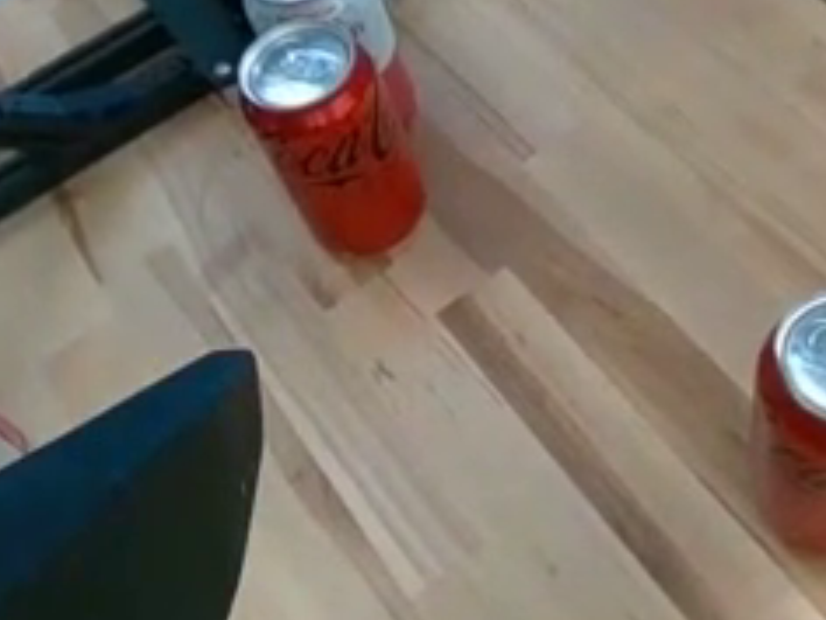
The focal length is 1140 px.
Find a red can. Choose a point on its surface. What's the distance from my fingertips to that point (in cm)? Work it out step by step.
Where the fingertips would meet: at (664, 394), depth ≈ 10.9 cm
Red can: at (316, 110), depth ≈ 50.9 cm
Forward = object depth − fingertip depth = 50.9 − 10.9 = 40.0 cm
Right of the fingertips ≈ -11.7 cm
Down from the fingertips ≈ -5.9 cm
Straight-line distance = √(forward² + right² + down²) = √(40.0² + (-11.7)² + (-5.9)²) = 42.1 cm
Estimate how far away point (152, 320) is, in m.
0.596
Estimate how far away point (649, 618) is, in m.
0.475
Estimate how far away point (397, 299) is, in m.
0.583
